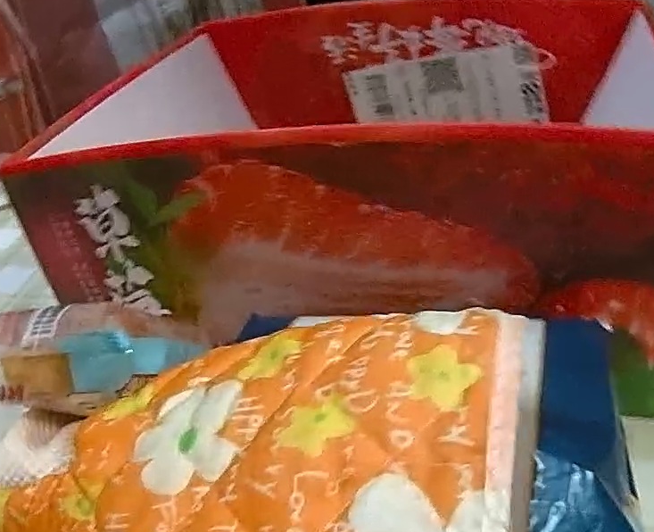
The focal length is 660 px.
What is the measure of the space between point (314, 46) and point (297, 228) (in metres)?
0.233

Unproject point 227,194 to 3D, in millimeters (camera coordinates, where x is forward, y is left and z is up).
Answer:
(259, 39, 29)

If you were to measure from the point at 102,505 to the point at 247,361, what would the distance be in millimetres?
53

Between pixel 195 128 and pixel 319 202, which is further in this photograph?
pixel 195 128

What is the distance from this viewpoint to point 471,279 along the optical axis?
0.245 m

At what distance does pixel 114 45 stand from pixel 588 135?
73.8cm

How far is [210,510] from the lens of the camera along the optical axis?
0.460 feet

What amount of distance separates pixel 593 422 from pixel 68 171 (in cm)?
23.4

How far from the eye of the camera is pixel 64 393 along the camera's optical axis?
0.769 feet

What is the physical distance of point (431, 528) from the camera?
0.398 ft

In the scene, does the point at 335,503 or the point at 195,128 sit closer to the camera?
the point at 335,503

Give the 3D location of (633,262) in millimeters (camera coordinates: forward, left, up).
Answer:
(216, -106, 4)

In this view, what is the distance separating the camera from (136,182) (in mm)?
271

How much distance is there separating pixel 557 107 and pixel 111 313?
312mm

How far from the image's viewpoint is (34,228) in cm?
30.9

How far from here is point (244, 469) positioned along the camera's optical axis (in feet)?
0.471

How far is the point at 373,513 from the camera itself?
0.126m

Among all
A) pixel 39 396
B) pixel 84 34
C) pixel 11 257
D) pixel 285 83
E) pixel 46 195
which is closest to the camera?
pixel 39 396

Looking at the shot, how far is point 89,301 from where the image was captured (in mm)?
328

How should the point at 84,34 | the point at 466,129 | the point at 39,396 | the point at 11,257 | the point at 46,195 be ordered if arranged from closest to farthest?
the point at 466,129 < the point at 39,396 < the point at 46,195 < the point at 11,257 < the point at 84,34

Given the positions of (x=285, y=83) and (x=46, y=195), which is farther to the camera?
(x=285, y=83)

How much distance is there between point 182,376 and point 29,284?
333 mm

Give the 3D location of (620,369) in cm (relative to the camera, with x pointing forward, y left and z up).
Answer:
(24.5, -11.6, -3.8)
